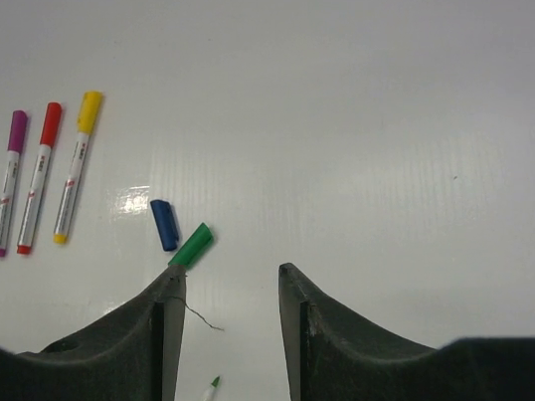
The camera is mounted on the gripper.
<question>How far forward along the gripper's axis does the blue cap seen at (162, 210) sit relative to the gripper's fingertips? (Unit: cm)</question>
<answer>12.0 centimeters</answer>
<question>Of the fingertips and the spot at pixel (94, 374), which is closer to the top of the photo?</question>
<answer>the fingertips</answer>
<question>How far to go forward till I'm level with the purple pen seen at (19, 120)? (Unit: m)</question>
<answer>0.233 meters</answer>
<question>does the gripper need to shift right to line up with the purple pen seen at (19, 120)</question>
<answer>no</answer>
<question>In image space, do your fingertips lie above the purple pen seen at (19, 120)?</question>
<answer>no</answer>
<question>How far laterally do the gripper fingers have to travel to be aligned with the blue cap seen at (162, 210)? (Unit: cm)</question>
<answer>5.4 centimeters to the left</answer>
